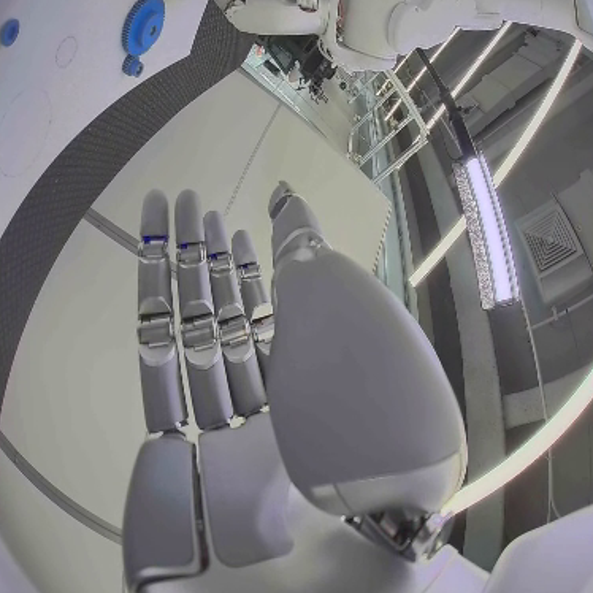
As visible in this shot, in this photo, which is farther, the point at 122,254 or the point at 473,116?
the point at 473,116

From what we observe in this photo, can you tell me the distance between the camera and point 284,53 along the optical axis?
4.407 ft

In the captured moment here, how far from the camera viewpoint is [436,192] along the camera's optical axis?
220.3cm

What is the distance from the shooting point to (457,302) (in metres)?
1.820

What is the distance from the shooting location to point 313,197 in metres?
1.204

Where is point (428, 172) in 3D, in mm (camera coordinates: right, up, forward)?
(1788, 1336, 2365)

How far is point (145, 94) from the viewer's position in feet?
0.707

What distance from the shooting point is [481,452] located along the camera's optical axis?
4.021 feet

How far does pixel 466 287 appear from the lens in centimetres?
174.6

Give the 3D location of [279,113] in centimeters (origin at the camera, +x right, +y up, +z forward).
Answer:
(-10.7, 84.9, 106.7)

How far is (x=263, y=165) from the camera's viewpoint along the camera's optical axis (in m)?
1.112

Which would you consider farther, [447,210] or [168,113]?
[447,210]

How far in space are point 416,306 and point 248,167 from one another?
1.930m

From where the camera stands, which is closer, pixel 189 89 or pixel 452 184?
pixel 189 89

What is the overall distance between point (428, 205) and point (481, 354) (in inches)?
62.17

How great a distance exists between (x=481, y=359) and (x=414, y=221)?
5.189 feet

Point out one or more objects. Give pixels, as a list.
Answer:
- gear (141, 24)

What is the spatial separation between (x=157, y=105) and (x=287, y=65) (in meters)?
1.792
